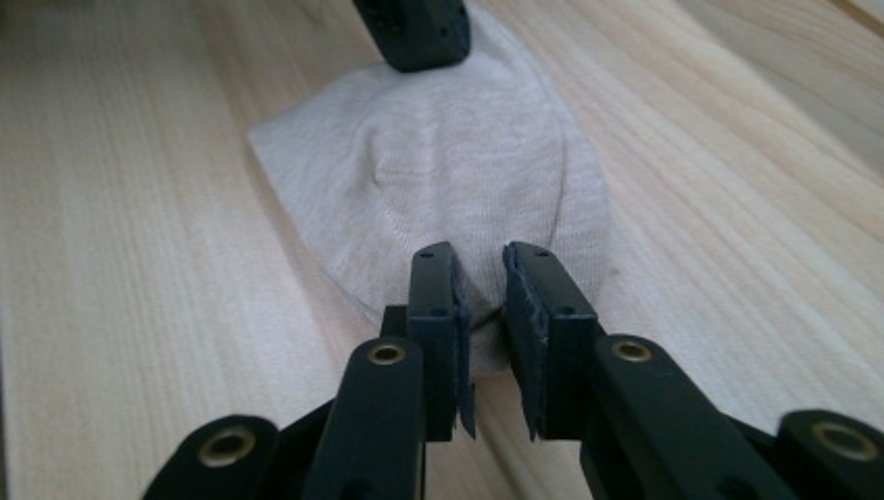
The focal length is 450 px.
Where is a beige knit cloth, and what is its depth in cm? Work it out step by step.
Location: (415, 161)
Edge pixels: (331, 276), (581, 129)
Apparent size = √((581 − 331)² + (276 − 129)²) = 290 px
Physical size ≈ 7.4 cm
Depth = focal length × physical size / apparent size = 450 × 7.4 / 290 = 11.5 cm
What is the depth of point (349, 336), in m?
0.117
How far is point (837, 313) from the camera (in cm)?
11.0
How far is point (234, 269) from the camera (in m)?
0.129
